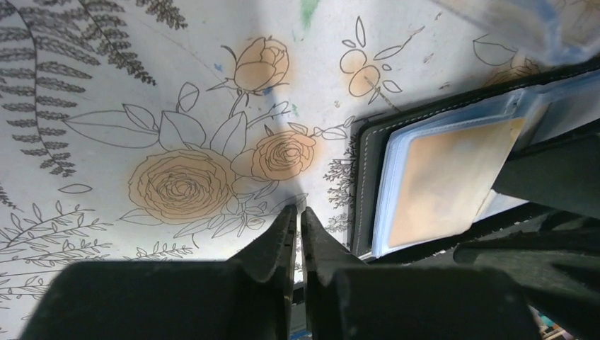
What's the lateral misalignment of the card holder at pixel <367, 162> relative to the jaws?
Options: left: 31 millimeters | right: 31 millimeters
right: 31 millimeters
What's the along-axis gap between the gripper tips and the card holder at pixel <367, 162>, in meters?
0.008 meters.
